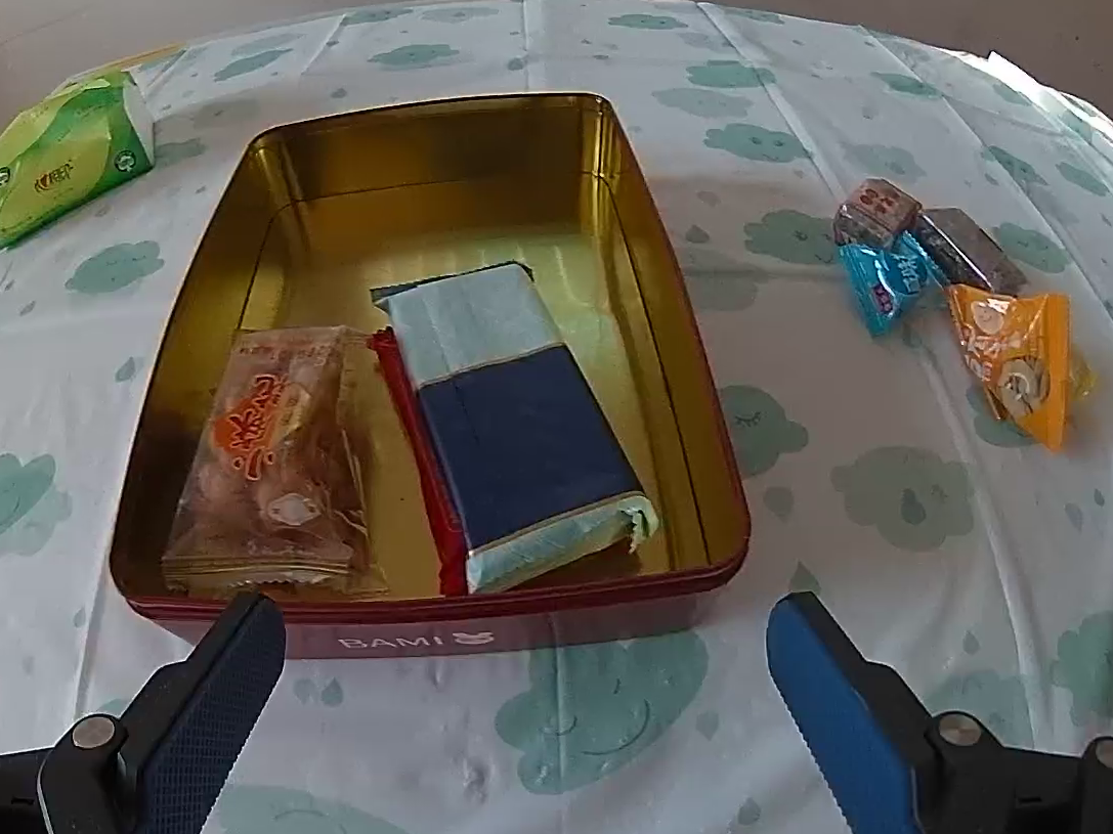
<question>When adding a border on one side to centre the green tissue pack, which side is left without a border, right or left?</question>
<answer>right</answer>
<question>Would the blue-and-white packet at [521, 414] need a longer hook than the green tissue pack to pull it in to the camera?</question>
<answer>no</answer>
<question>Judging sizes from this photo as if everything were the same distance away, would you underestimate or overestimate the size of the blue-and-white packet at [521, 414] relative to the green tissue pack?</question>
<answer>overestimate</answer>
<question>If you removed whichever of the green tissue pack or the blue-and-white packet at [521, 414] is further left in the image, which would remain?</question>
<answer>the blue-and-white packet</answer>
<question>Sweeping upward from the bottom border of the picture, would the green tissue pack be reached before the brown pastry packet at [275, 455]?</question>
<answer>no</answer>
